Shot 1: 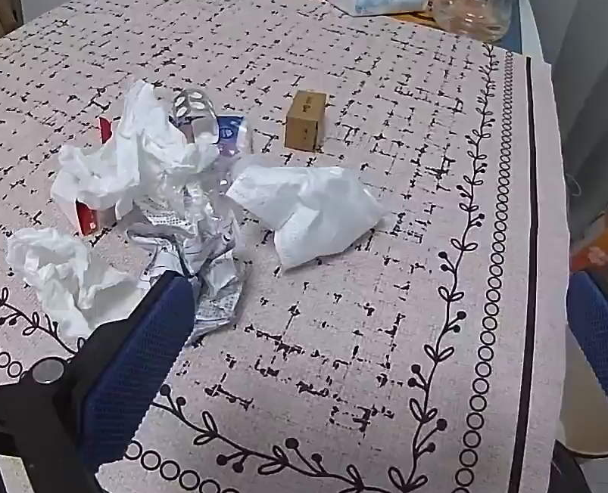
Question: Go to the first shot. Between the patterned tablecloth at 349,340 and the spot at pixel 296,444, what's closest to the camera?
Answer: spot at pixel 296,444

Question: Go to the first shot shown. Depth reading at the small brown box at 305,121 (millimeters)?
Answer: 359

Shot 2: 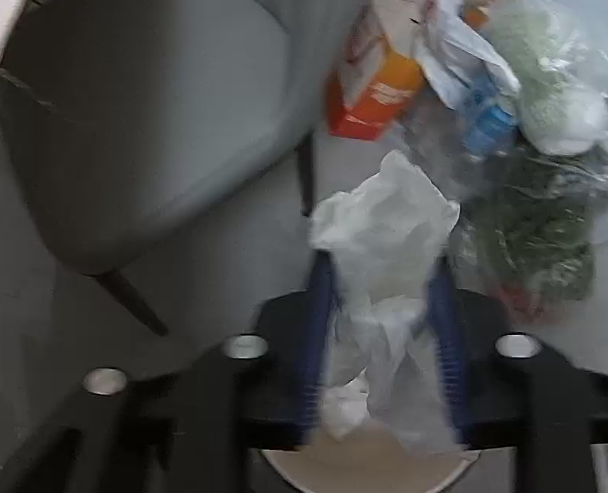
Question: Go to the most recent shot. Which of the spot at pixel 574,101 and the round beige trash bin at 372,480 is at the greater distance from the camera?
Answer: spot at pixel 574,101

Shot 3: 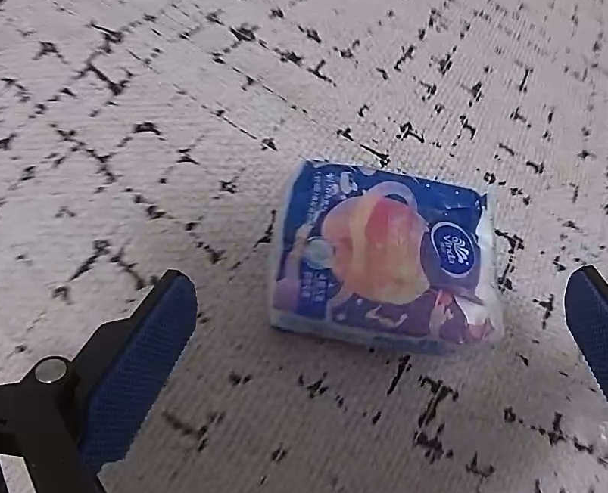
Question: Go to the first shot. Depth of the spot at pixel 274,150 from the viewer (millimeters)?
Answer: 381

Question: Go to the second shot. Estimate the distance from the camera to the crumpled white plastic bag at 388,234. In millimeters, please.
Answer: 125

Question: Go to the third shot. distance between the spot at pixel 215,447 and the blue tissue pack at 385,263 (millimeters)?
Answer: 75

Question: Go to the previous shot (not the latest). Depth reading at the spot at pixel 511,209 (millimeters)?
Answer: 751

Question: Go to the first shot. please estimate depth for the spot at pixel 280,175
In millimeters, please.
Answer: 268

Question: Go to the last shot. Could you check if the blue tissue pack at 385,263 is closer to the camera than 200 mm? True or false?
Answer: true

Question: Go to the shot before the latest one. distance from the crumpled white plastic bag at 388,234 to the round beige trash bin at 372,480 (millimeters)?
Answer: 450

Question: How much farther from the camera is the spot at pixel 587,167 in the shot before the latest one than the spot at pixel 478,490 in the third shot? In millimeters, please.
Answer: 505

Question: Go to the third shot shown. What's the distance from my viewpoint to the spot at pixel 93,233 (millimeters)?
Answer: 144

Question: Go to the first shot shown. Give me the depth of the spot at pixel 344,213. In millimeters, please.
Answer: 285

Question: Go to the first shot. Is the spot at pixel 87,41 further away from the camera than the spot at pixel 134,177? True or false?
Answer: true

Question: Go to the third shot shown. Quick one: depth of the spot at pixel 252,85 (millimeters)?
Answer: 179

